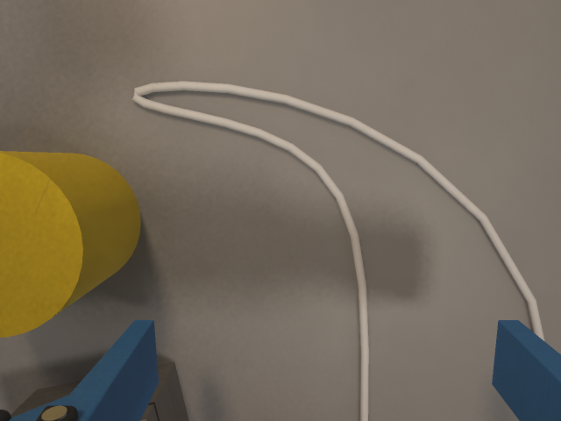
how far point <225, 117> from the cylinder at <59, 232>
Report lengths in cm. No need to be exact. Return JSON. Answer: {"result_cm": 8}
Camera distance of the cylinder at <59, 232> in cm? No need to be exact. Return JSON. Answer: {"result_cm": 13}
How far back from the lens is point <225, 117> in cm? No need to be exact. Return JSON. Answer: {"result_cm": 18}
